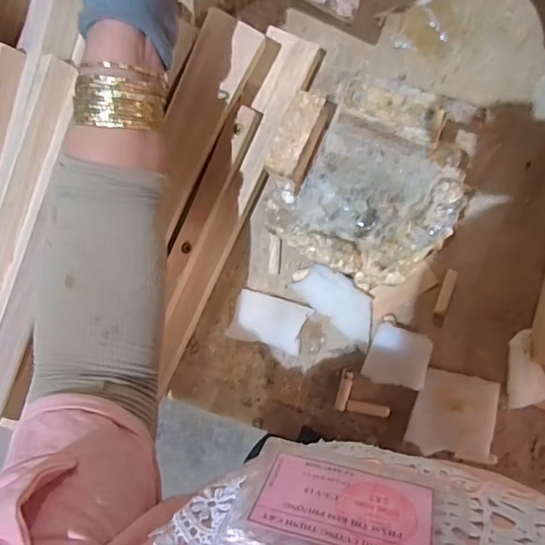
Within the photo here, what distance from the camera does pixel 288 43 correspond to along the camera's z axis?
1.498 feet

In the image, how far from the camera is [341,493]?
0.228 m

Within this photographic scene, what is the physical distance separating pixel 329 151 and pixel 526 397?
260 millimetres

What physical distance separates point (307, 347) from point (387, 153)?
199mm

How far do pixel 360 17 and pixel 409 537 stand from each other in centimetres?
43.2

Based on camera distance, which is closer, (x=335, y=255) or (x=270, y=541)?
(x=270, y=541)

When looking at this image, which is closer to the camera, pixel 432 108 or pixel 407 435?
pixel 432 108

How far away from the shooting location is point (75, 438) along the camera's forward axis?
0.257m

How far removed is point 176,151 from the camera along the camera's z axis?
0.421 metres

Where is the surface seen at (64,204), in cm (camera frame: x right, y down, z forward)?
(-12.6, -4.1, 31.3)

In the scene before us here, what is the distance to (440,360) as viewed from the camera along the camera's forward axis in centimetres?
46.9

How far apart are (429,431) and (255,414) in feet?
0.539

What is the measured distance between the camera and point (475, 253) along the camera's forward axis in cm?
47.0

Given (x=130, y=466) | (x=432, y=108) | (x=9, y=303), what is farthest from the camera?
(x=9, y=303)

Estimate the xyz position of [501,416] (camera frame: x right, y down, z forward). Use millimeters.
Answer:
(216, 135, 469)

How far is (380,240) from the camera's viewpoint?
1.171 ft

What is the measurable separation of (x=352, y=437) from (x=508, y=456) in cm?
14.4

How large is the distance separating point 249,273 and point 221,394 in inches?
4.85

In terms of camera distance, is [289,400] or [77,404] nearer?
[77,404]

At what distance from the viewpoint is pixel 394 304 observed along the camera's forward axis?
47.2 centimetres

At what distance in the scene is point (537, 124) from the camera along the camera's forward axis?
455mm

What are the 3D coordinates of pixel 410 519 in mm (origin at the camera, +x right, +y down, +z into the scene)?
(61, 109, 217)

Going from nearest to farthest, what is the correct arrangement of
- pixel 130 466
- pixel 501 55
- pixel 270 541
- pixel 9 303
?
pixel 270 541, pixel 130 466, pixel 9 303, pixel 501 55
